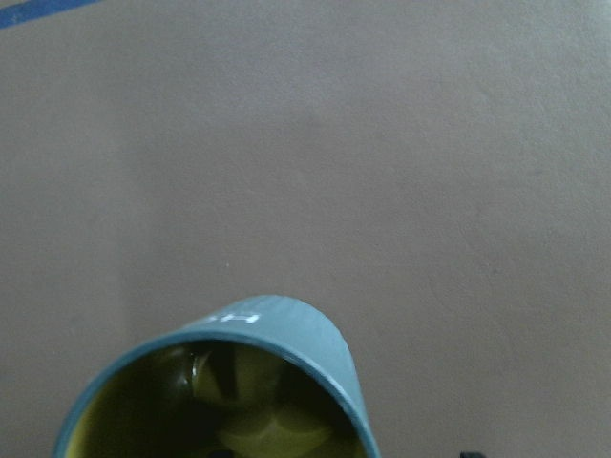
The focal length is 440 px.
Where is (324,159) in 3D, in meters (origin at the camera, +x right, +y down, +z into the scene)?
(0.008, -0.032, 0.209)

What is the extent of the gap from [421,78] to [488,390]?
0.486 ft

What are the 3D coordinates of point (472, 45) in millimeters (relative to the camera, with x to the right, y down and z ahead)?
(78, -86, 208)

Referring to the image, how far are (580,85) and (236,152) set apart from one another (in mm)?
164

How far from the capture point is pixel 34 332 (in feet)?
0.692

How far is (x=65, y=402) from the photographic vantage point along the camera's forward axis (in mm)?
209

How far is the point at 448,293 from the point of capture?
8.05 inches

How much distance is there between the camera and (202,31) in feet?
0.699

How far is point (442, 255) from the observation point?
205 millimetres

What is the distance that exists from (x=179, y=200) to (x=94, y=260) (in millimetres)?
50

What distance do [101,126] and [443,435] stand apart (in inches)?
8.55

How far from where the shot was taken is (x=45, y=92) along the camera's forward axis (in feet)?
0.705

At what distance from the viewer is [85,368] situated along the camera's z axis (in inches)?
8.24

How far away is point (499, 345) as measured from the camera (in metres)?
0.203

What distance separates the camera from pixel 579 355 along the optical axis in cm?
20.1

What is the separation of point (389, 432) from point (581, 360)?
3.69 inches

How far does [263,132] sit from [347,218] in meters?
0.057

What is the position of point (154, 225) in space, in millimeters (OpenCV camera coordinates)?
(-73, -1, 211)
